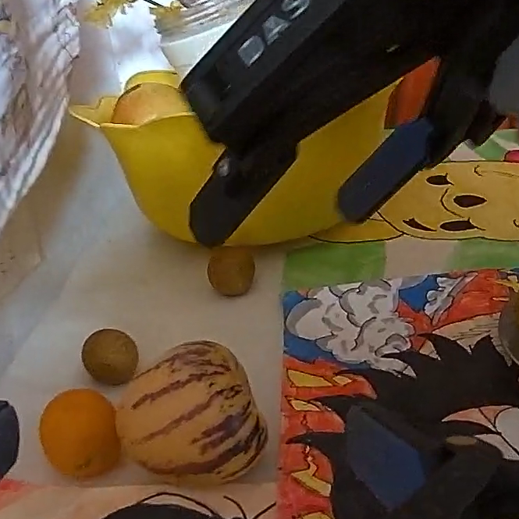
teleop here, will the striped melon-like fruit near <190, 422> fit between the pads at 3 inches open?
Yes

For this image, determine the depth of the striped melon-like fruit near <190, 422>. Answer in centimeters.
The striped melon-like fruit near <190, 422> sits about 18.3 centimeters away.

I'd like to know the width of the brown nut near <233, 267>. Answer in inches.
Looks like 1.1 inches.

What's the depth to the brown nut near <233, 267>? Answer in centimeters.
Around 31.8 centimeters.

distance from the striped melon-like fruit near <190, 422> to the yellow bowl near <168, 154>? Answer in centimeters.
Estimated: 17.3 centimeters.

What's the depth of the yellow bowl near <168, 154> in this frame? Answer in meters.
It's about 0.314 meters away.

